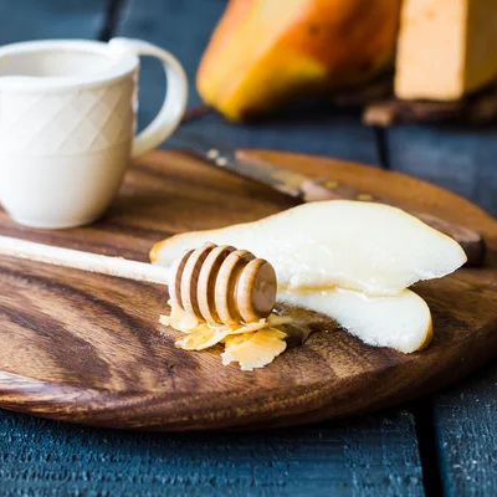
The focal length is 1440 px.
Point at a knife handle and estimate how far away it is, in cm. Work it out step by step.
Position in the image: (437, 223)
Endpoints: (305, 182), (485, 247)
Size in the image = √((485 - 305)² + (247 - 182)²) = 191 px
Actual size ≈ 7.6 cm
Depth = focal length · actual size / size in the image = 1440 · 7.6 / 191 = 57.3 cm
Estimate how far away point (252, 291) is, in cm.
48.9
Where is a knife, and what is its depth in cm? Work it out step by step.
Position in the image: (316, 188)
Endpoints: (172, 138), (485, 247)
Size in the image = √((485 - 172)² + (247 - 138)²) = 331 px
Actual size ≈ 14.5 cm
Depth = focal length · actual size / size in the image = 1440 · 14.5 / 331 = 63.1 cm
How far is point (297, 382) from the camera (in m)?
0.480
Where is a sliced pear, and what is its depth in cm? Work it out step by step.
Position in the image: (334, 247)
Endpoints: (155, 245), (464, 252)
Size in the image = √((464 - 155)² + (252 - 245)²) = 309 px
Actual size ≈ 11.2 cm
Depth = focal length · actual size / size in the image = 1440 · 11.2 / 309 = 52.2 cm
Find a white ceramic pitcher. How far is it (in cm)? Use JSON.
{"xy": [59, 123], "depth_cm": 56.8}
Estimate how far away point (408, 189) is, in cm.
65.0
